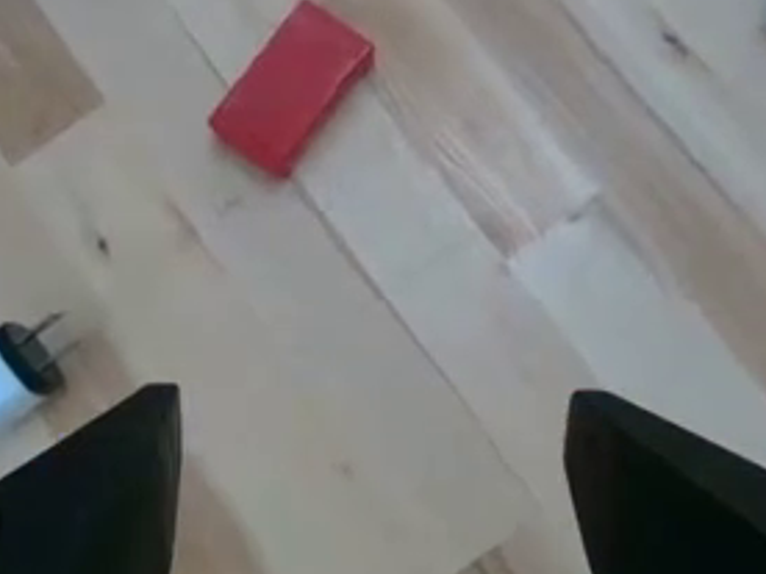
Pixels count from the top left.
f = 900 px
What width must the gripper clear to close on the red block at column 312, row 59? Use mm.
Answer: 34
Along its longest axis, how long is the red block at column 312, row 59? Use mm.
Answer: 63
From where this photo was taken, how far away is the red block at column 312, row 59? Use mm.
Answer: 341
